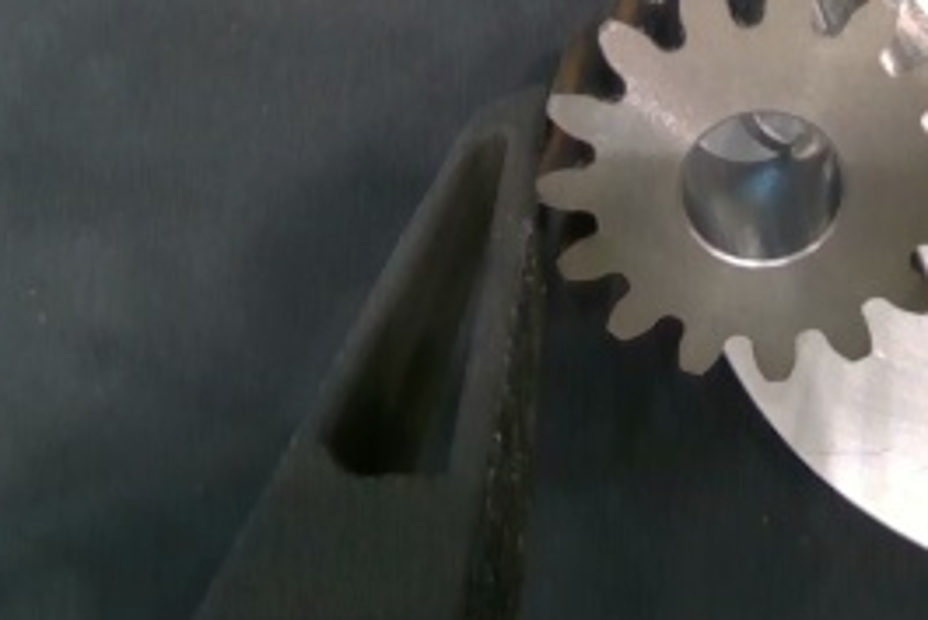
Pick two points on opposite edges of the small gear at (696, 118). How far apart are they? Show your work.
True size ≈ 3.7 cm
Edge pixels: (574, 48), (920, 248)
Size in pixels = sqrt((920 - 574)^2 + (248 - 48)^2) = 400 px
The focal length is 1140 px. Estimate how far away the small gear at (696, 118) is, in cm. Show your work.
Distance from the camera = focal length * true size / size in pixels = 1140 * 3.7 / 400 = 10.5 cm
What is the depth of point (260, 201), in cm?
17.5
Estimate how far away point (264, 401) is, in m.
0.19
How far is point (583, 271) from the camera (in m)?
0.11
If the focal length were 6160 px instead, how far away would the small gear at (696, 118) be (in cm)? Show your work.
Distance from the camera = focal length * true size / size in pixels = 6160 * 3.7 / 400 = 57.0 cm
